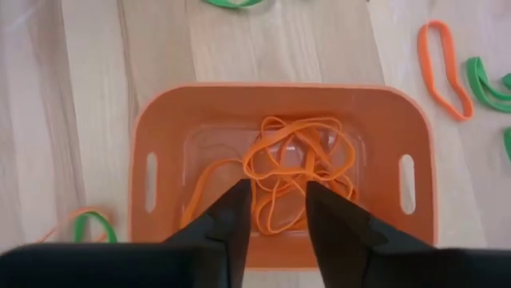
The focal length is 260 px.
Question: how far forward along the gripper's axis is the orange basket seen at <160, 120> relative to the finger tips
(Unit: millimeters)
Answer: approximately 44 millimeters

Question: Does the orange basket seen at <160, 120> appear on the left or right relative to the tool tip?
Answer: left

